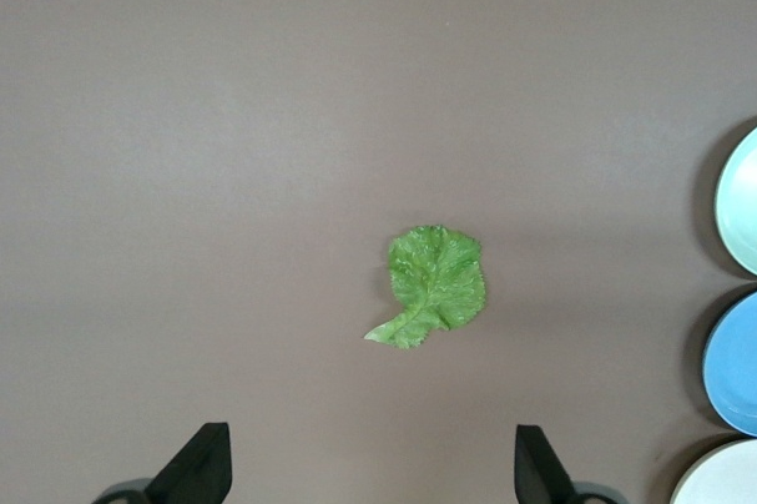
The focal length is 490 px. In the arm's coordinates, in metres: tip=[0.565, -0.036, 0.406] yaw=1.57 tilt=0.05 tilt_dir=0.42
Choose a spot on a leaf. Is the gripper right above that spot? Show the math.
Leaf: pixel (433, 261)
Where the gripper would land: (387, 276)
Offset right in the image ≈ 0.054 m
Offset up in the image ≈ 0.018 m
Image right, in the arm's axes = (cos(yaw), sin(yaw)) = (cos(1.57), sin(1.57)) = (0.001, 1.000)
Image up, in the arm's axes = (-sin(yaw), cos(yaw)) = (-1.000, 0.001)
Move = offset right × image right + offset up × image up = 0.054 × (0.001, 1.000) + 0.018 × (-1.000, 0.001) = (-0.018, 0.054) m
Goal = tip + move = (0.565, -0.036) + (-0.018, 0.054) = (0.547, 0.018) m
Distance to move = √((-0.018)² + 0.054²) = 0.057 m
Lined up (within 0.02 m)? 0.057 ≥ 0.02, so no
